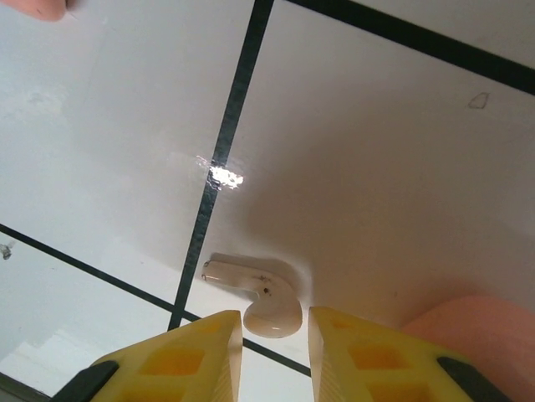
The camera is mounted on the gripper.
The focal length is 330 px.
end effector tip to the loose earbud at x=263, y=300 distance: 0.3in
